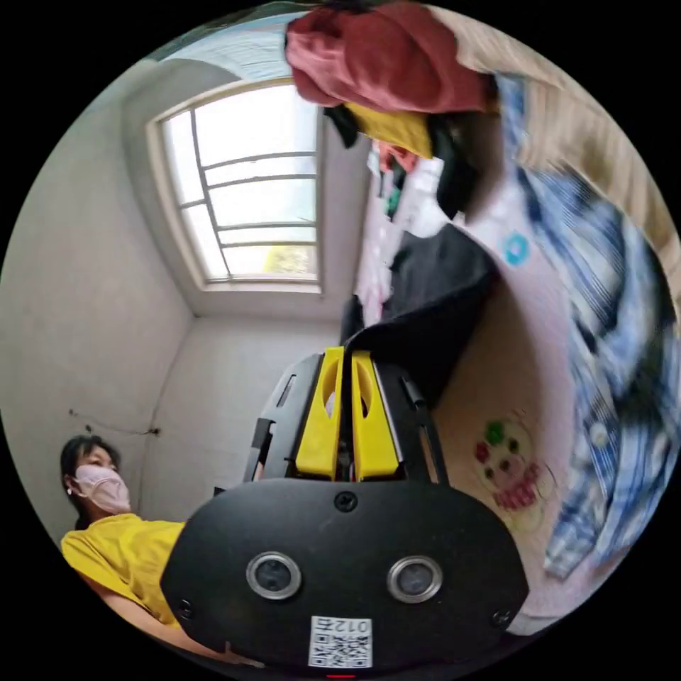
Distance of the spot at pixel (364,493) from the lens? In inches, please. about 1.8 inches
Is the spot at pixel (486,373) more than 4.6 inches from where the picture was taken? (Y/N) Y
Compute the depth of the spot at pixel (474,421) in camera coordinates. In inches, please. about 8.0 inches
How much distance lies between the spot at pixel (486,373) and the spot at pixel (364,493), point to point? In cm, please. about 22.3 centimeters
